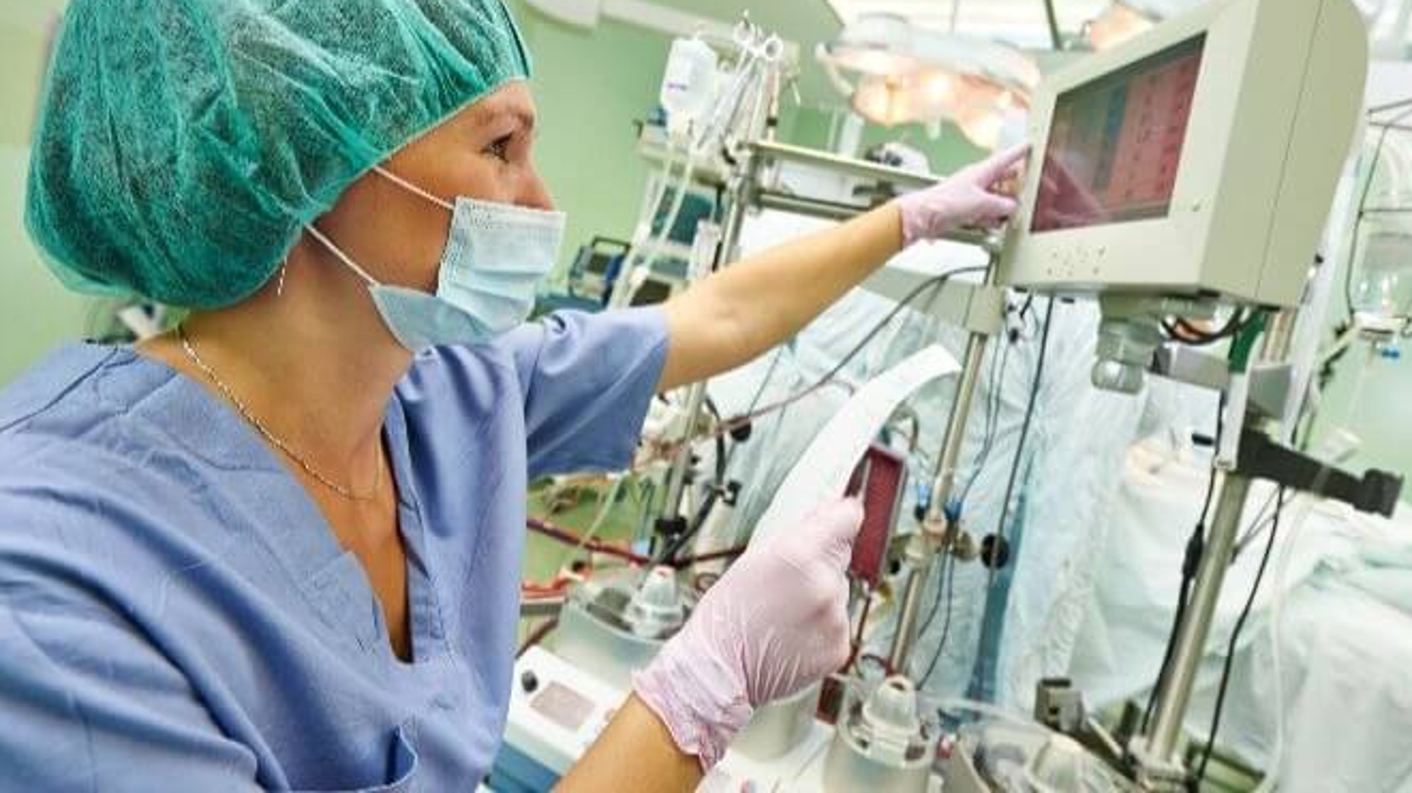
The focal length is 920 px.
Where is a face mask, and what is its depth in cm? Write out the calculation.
Pixel: (469, 272)
Edges: (381, 315), (561, 229)
Size in the image = sqrt((561 - 381)**2 + (315 - 229)**2) = 199 px
Physical size ~ 12.4 cm
Depth = focal length * physical size / size in the image = 920 * 12.4 / 199 = 57.3 cm
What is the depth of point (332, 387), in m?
0.57
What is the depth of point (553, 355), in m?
0.78
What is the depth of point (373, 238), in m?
0.55
